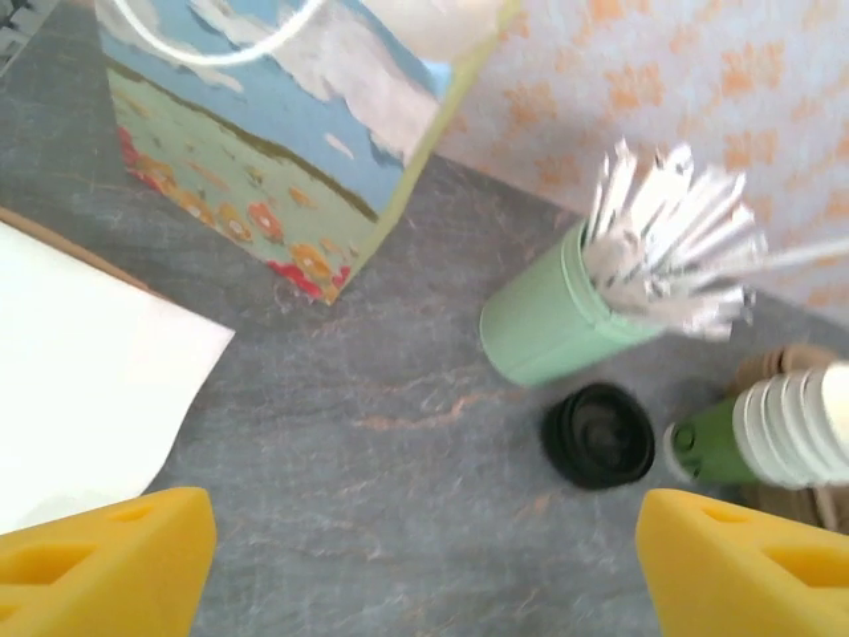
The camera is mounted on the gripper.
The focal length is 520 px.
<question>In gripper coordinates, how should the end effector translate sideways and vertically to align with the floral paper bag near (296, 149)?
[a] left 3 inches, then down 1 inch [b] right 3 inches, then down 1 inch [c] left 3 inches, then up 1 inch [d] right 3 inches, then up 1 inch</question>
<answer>[c]</answer>
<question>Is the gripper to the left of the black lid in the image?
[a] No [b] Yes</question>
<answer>[b]</answer>
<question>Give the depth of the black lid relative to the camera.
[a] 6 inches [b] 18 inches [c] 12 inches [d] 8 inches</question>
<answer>[b]</answer>
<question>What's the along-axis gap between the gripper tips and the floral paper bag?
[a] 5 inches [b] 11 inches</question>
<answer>[b]</answer>
